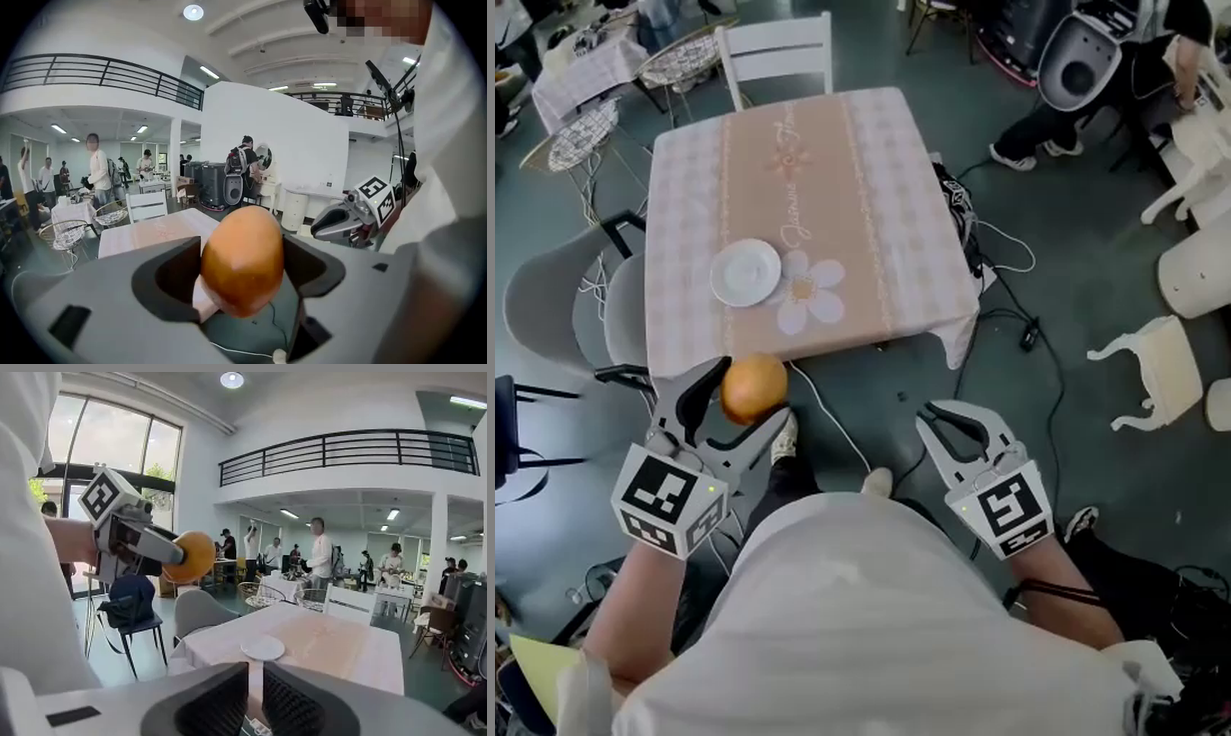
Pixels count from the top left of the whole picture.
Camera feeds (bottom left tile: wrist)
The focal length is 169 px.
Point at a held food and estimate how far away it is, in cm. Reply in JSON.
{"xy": [191, 556], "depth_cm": 22.2}
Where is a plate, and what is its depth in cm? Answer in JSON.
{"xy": [264, 648], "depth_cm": 55.8}
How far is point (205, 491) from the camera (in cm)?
424.2
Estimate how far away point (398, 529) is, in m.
4.807
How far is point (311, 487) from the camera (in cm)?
314.5
